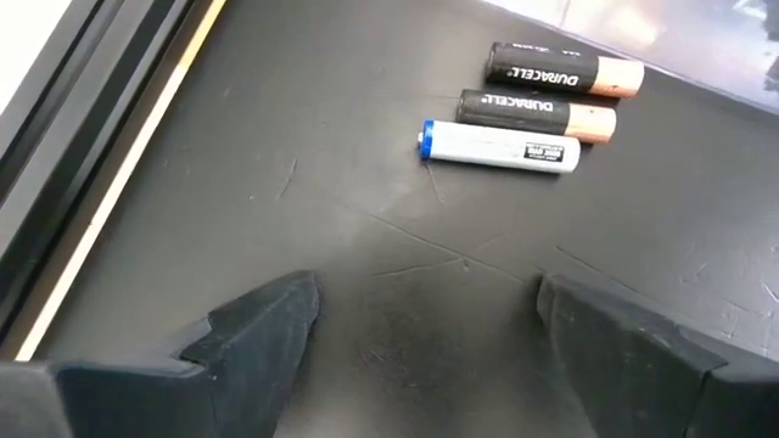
(1) Suppose the black-and-copper battery at (523, 65) gets bumped rightward in the photo. Does that move it toward the centre?
Solution: no
(2) Taking the top-left corner as the origin, which would have the minimum y pixel coordinate, the black-and-copper battery at (523, 65) or the white battery at (466, 144)?
Solution: the black-and-copper battery
